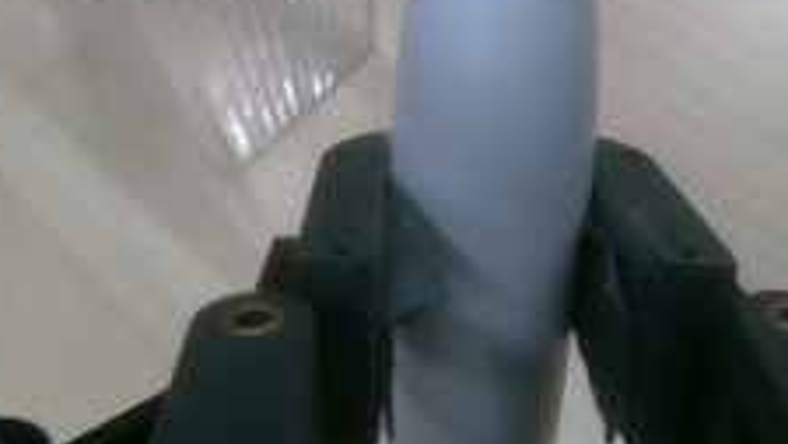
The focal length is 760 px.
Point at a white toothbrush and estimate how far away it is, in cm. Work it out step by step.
Position in the image: (492, 75)
Endpoints: (390, 138), (593, 148)
Size in pixels = √((593 − 390)² + (148 − 138)²) = 203 px
True size ≈ 2.3 cm
Distance from the camera = focal length × true size ÷ size in pixels = 760 × 2.3 ÷ 203 = 8.6 cm
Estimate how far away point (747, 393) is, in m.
0.065
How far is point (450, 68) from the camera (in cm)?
8.1
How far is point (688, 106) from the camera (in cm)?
28.4
